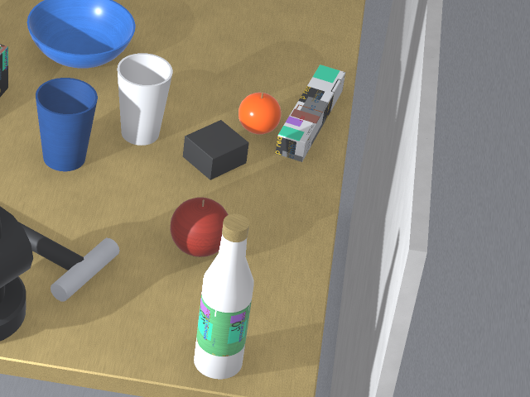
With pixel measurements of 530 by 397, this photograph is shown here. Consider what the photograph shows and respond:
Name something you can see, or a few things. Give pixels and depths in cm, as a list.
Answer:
- box (310, 113): 235.4 cm
- cup (142, 96): 224.7 cm

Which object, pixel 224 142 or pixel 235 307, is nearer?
pixel 235 307

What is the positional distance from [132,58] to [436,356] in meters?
1.303

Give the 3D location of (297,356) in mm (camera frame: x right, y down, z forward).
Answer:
(41, 197, 2040)

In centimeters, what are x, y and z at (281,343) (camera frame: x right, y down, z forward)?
(2.0, 18.2, 205.3)

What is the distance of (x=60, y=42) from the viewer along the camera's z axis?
8.109 ft

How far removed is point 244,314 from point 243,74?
24.49 inches

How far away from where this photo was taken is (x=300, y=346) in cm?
205.4

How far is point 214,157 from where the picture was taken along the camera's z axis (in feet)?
7.391

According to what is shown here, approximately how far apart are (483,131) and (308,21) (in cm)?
143.1

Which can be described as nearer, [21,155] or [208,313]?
[208,313]

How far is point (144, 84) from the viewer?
231.7cm

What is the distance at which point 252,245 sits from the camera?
7.169ft

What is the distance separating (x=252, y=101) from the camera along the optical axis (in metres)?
2.333

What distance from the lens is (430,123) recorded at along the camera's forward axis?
1954 mm

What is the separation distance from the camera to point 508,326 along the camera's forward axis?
11.305 ft

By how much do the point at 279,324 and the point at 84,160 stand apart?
15.43 inches
